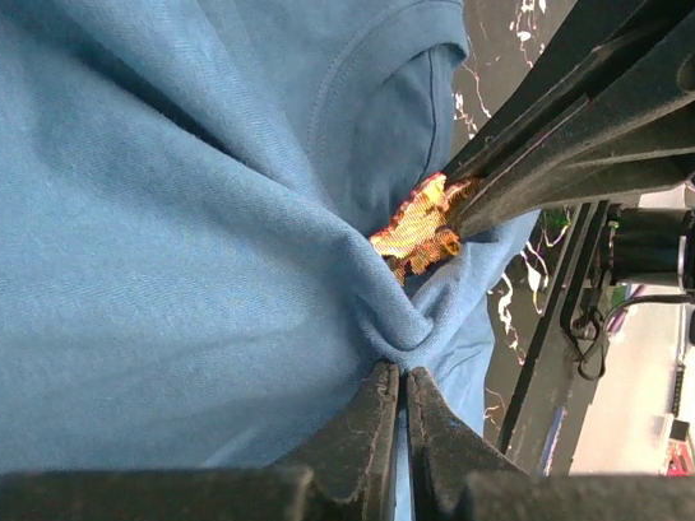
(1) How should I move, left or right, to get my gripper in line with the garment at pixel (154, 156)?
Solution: left
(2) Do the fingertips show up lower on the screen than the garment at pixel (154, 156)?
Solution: yep
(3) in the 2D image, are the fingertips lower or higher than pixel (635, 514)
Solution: higher
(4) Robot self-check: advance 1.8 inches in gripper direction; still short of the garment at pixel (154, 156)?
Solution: nope
